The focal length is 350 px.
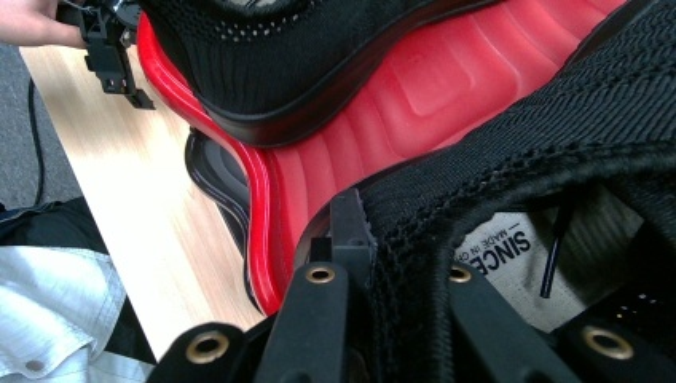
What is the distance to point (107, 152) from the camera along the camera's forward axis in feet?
1.593

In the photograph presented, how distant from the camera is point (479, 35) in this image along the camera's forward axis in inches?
7.81

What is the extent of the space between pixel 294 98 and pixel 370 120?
0.200ft

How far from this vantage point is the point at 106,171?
478mm

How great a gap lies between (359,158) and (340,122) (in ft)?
0.083

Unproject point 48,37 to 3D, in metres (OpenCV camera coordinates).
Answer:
(-0.279, -0.149, 0.333)

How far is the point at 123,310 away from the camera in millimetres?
504

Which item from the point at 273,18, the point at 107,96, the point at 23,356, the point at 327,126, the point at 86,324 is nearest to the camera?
the point at 273,18

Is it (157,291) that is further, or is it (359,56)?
(157,291)

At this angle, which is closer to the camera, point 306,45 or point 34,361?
point 306,45

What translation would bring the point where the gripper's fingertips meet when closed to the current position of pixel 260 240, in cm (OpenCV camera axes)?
(-5.4, 2.2, 9.3)

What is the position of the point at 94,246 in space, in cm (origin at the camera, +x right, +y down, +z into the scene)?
(-35.8, 8.1, 50.8)

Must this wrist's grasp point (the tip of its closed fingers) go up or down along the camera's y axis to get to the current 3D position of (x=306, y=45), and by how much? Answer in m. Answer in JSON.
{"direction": "up", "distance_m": 0.065}

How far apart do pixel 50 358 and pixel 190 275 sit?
0.567 feet

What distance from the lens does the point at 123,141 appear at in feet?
1.624

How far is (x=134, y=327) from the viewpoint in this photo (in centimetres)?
50.4

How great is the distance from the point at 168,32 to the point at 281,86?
4.8cm

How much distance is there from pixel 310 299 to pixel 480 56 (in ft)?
0.614

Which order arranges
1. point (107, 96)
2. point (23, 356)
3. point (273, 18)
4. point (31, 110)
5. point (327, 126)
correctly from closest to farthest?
point (273, 18), point (327, 126), point (23, 356), point (107, 96), point (31, 110)

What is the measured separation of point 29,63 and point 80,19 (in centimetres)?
23.1

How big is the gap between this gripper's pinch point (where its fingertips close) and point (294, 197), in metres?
0.111

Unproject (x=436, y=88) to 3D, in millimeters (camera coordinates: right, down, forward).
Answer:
(58, -60, 202)

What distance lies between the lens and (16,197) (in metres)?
0.974

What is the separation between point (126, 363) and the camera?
491mm

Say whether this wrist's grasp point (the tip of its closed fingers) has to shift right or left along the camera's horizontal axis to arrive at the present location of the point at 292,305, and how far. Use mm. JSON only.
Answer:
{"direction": "left", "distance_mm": 17}

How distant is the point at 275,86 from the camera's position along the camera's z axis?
0.152m
